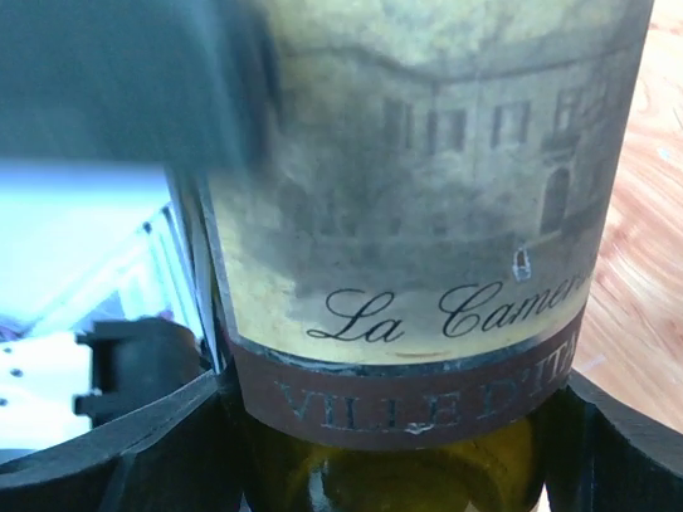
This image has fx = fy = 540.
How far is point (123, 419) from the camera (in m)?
0.10
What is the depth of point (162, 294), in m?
0.57
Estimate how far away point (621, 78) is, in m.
0.07
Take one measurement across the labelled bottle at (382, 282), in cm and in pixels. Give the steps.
Real size ≈ 6.1 cm
Edge pixels: (191, 240), (579, 326)
Size in pixels = √((579 − 191)² + (326 − 240)²) = 397 px
